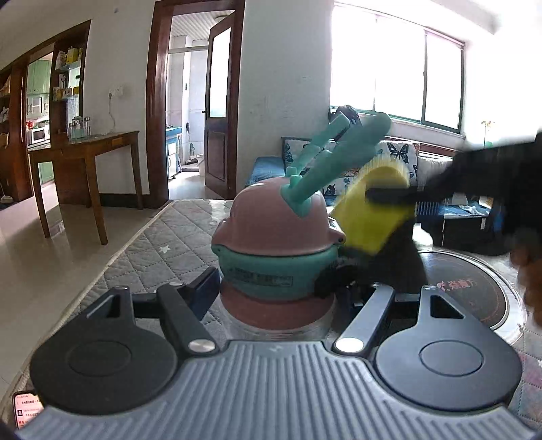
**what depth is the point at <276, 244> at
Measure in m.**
About 0.10 m.

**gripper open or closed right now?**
The gripper is open, with its jaws apart around the pink and teal object.

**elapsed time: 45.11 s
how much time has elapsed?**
45.11 s

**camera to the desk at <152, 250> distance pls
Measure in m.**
About 0.38 m.

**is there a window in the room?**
Yes, there is.

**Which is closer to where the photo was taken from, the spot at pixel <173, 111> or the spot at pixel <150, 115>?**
The spot at pixel <150, 115>.

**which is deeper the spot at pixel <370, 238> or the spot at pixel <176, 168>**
The spot at pixel <176, 168>.

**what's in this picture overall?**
A wrist camera view of a room with a wooden table, open doors and windows, with a pink and teal object in front of the gripper and a blurry dark shape at the right.

